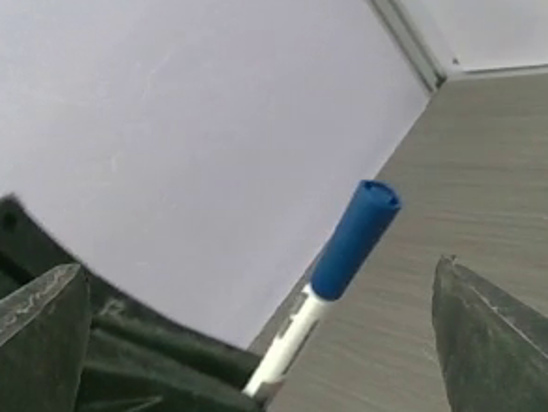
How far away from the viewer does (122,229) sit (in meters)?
0.834

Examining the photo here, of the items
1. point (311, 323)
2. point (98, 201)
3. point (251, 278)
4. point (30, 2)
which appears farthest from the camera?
point (251, 278)

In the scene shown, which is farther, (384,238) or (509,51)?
(509,51)

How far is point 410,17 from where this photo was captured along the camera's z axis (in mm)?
1025

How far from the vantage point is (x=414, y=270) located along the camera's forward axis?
78.9 cm

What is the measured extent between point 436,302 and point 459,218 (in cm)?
68.0

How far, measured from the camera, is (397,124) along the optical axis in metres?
1.060

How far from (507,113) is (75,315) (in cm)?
82.4

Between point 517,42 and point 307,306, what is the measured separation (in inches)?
32.32

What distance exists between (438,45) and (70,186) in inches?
21.77

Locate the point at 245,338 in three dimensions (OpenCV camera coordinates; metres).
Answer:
(-0.036, 0.167, 0.939)

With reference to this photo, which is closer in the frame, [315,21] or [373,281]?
[373,281]

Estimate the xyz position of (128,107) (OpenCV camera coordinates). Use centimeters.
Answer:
(-16.4, -11.1, 82.5)

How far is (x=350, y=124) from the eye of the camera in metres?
1.009

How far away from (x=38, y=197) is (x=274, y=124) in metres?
0.313

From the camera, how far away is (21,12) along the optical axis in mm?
749

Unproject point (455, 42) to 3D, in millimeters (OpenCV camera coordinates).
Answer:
(251, -226, 1012)

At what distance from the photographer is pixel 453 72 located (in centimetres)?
105.5

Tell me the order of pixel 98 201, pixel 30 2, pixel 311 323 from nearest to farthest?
1. pixel 311 323
2. pixel 30 2
3. pixel 98 201

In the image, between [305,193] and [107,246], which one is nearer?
[107,246]

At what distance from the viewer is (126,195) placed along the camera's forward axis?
0.832m

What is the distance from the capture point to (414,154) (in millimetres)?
946

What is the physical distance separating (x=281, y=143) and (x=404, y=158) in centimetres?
16.1
